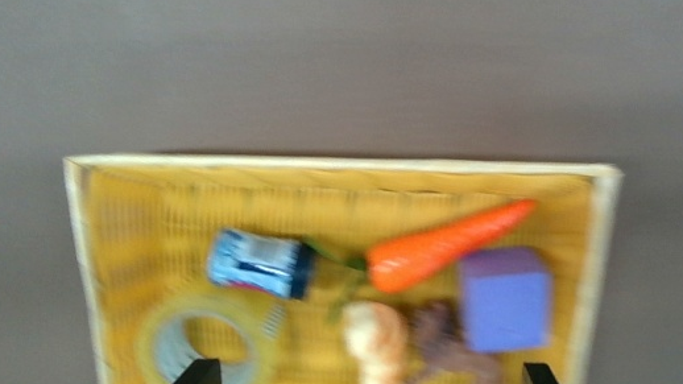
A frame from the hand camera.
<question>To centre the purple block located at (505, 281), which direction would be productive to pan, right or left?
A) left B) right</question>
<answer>B</answer>
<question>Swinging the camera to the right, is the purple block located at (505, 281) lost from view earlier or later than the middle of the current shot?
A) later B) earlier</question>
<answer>A</answer>
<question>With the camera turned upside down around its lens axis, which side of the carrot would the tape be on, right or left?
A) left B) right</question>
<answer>B</answer>
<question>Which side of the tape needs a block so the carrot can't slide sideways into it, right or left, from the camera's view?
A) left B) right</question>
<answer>B</answer>
